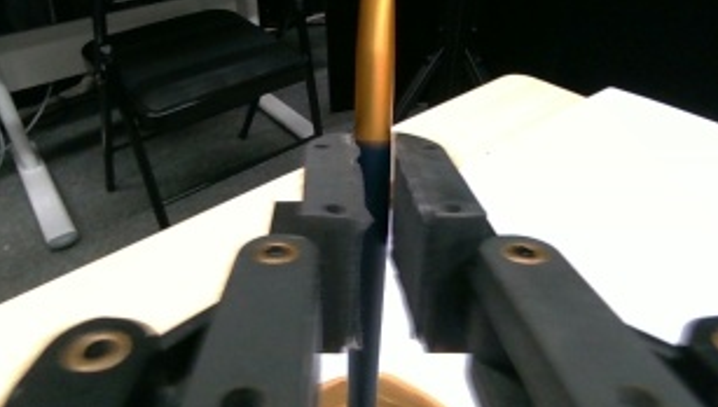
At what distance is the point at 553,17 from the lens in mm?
1175

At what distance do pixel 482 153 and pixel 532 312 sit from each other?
1.261ft

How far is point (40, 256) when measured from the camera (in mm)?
1185

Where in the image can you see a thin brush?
[375, 38]

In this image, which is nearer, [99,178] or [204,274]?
[204,274]

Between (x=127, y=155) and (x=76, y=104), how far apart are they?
0.412 metres

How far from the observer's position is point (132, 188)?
1.397m

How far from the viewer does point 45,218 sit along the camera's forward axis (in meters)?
1.226

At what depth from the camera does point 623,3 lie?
102.6cm

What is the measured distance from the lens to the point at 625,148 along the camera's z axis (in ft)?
1.345

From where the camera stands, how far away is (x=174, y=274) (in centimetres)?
31.4

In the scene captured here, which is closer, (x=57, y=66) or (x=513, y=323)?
(x=513, y=323)

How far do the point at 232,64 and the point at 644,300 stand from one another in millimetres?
912

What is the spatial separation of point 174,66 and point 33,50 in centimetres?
52.8

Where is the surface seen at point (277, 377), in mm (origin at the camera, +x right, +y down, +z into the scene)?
(-8, 18, 52)

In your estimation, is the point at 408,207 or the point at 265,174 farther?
the point at 265,174

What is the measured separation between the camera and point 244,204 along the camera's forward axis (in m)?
0.373

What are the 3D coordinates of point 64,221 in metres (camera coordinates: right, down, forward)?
(-0.734, 0.044, 1.223)
